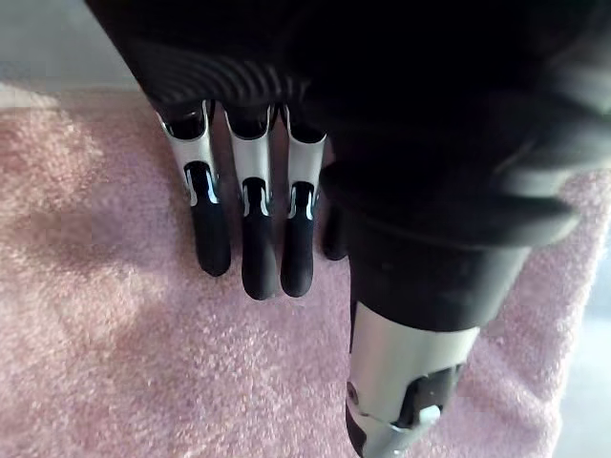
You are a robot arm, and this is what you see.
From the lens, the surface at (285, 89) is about 6.4cm away.
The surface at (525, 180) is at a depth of 5.1cm.
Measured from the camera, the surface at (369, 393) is 7.2cm away.
